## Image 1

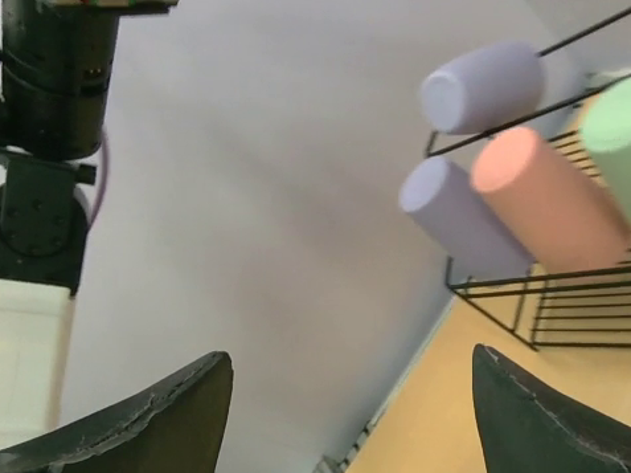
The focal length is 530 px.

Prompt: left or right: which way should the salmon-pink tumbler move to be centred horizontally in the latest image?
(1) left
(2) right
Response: 1

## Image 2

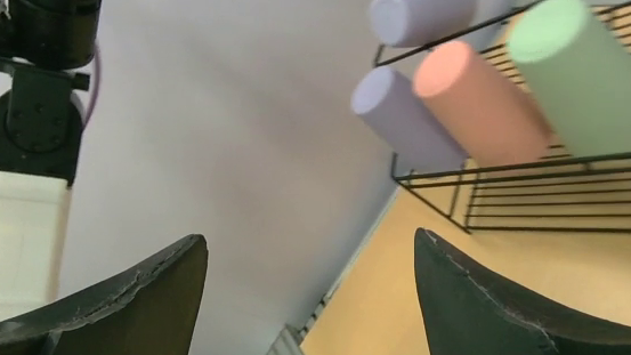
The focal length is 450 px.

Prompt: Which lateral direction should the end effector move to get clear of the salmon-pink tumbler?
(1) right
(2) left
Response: 2

